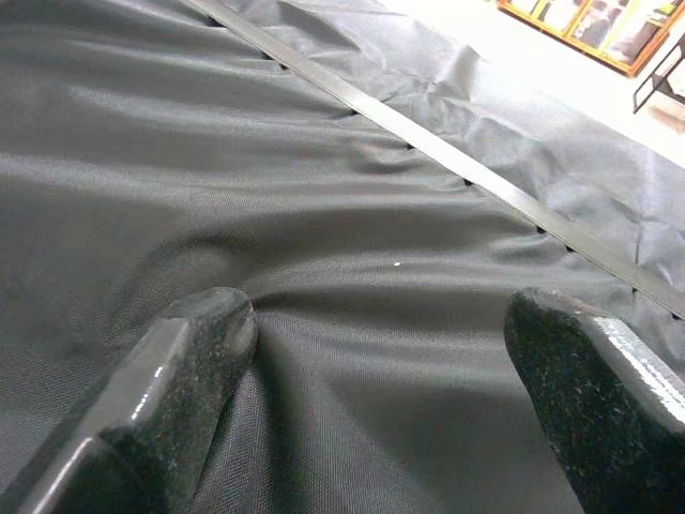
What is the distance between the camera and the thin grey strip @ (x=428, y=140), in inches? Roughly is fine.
10 in
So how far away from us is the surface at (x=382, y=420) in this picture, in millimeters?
100 mm
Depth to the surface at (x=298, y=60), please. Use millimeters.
277 mm
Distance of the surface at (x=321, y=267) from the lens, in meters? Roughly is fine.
0.13 m
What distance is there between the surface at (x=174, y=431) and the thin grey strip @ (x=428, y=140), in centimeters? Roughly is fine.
22 cm
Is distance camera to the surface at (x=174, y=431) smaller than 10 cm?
Yes
